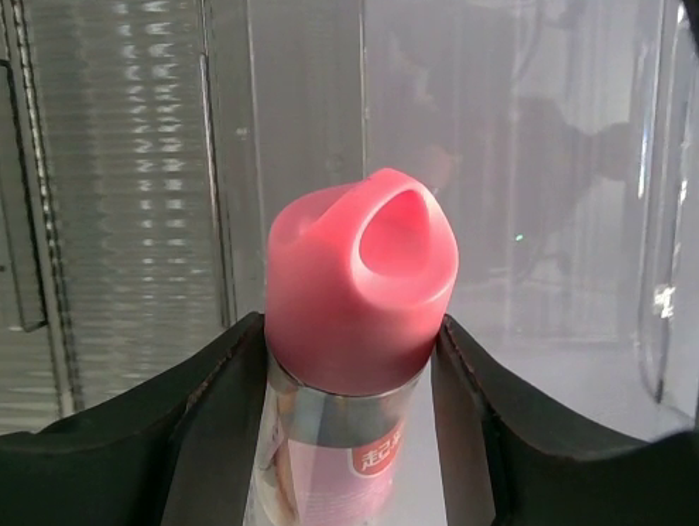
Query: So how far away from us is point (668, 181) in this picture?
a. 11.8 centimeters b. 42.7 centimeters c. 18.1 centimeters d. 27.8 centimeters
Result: d. 27.8 centimeters
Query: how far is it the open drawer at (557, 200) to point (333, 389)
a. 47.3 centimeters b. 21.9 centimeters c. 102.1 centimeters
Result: b. 21.9 centimeters
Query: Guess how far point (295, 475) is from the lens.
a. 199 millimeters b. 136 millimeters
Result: b. 136 millimeters
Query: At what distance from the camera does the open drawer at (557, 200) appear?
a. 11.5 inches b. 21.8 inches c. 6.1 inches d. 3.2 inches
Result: a. 11.5 inches
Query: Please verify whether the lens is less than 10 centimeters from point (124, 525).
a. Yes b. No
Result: a. Yes
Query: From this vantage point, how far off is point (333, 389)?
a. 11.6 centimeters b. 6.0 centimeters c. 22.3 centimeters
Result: a. 11.6 centimeters
